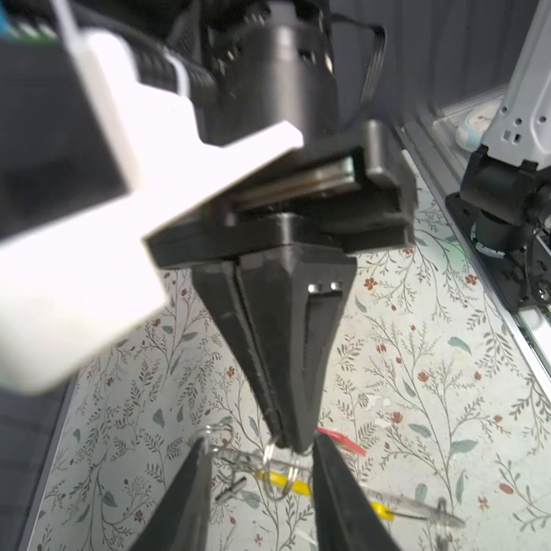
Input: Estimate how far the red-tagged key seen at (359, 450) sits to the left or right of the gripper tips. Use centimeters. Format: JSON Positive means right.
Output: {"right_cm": 11.9}
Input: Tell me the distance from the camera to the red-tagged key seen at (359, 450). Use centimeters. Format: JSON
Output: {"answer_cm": 36.2}
